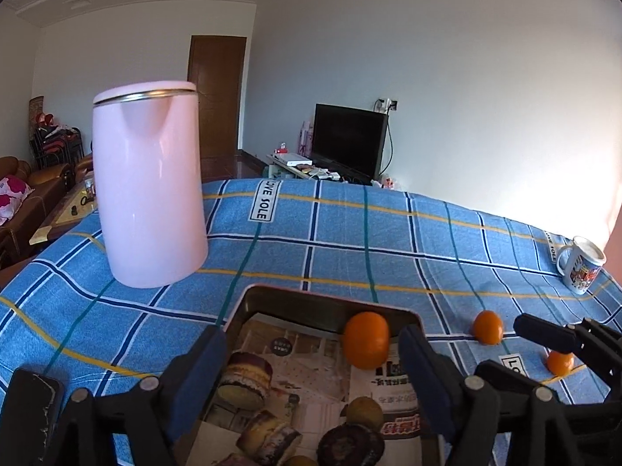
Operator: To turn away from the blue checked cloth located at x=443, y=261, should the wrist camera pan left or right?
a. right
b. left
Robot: b. left
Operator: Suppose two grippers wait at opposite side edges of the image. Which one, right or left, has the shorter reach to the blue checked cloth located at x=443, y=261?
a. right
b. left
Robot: a. right
